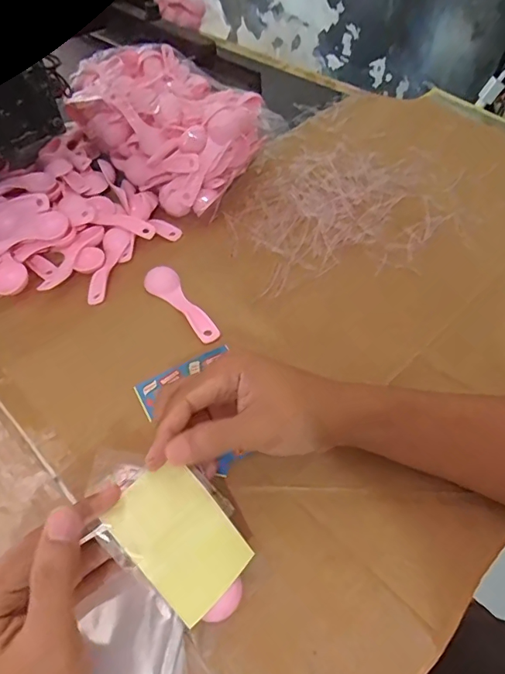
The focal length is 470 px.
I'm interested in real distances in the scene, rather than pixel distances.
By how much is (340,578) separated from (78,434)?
0.230 m

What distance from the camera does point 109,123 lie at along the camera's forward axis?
0.566 metres

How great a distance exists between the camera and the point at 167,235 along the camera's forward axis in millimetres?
543

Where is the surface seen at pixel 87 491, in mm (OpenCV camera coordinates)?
(-122, 114, 345)

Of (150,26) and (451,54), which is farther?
(451,54)

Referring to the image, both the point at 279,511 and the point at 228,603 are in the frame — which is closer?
the point at 228,603

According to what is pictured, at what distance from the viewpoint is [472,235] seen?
53.1 cm

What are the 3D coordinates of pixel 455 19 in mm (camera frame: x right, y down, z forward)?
(445, -697, 1025)

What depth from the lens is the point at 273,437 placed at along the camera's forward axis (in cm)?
29.4

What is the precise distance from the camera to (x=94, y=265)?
507 millimetres

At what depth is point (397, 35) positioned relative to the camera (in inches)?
44.26

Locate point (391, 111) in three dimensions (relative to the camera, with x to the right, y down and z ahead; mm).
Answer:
(209, -339, 702)

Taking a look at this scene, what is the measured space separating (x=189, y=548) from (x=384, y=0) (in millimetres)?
1273

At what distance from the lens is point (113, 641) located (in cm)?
35.5

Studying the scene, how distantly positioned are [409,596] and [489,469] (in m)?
0.110

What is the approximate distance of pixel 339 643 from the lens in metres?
0.306

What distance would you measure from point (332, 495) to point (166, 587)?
0.139m

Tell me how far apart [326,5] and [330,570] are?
54.08 inches

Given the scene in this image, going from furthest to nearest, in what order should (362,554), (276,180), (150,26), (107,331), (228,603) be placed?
(150,26) > (276,180) > (107,331) > (362,554) > (228,603)

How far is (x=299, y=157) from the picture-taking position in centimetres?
63.2

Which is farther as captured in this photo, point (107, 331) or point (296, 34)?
point (296, 34)

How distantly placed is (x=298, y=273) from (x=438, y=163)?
287mm

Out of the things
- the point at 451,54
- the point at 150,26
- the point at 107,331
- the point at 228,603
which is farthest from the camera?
the point at 451,54
